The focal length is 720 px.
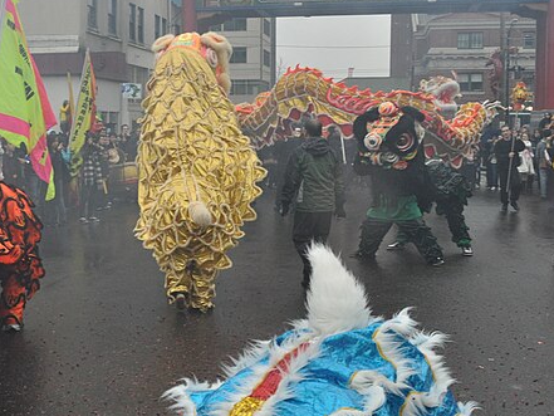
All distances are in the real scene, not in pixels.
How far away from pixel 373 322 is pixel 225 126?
426cm

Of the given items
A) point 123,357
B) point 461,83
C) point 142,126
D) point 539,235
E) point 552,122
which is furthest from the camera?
point 461,83

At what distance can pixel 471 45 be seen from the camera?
169ft

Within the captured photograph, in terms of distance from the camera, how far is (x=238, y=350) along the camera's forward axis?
16.6 feet

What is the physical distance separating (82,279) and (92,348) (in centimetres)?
248

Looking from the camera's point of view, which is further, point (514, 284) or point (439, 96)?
point (439, 96)

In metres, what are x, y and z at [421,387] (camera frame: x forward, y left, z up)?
(2.08, -0.39, -0.49)

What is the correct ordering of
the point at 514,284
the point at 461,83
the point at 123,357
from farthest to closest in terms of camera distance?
the point at 461,83 → the point at 514,284 → the point at 123,357

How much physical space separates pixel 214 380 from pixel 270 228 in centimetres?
711

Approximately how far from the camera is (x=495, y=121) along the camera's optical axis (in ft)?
71.5

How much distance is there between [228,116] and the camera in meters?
6.40

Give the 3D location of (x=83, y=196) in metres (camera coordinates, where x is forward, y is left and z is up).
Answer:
(12.28, 3.35, 0.19)

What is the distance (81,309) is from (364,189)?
12.3 m

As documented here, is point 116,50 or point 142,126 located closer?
point 142,126

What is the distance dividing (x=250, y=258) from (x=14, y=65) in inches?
141

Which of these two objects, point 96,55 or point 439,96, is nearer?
point 439,96

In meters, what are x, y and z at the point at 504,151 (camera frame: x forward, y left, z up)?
(14.59, -4.38, 1.11)

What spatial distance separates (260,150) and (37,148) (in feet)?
30.7

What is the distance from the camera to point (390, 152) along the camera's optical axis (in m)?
8.38

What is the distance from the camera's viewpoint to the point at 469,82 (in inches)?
2007

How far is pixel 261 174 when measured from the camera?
21.5 ft

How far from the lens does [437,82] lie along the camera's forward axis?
17686 mm

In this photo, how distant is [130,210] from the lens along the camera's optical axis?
44.4 ft
